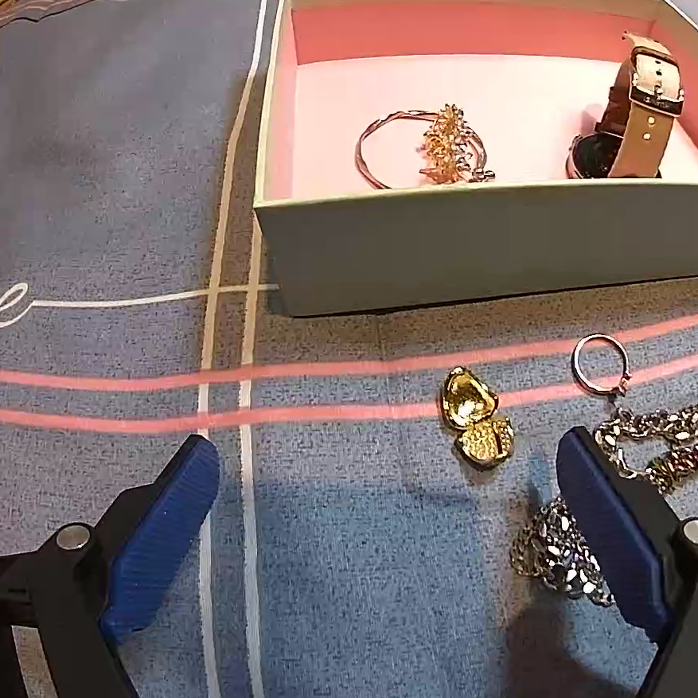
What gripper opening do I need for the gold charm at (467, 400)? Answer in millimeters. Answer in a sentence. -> I'd say 14 millimeters.
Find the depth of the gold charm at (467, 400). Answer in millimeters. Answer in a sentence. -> That's 133 millimeters.
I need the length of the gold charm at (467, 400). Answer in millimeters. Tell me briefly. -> Looks like 29 millimeters.
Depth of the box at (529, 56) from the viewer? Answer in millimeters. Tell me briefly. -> Estimated at 229 millimeters.
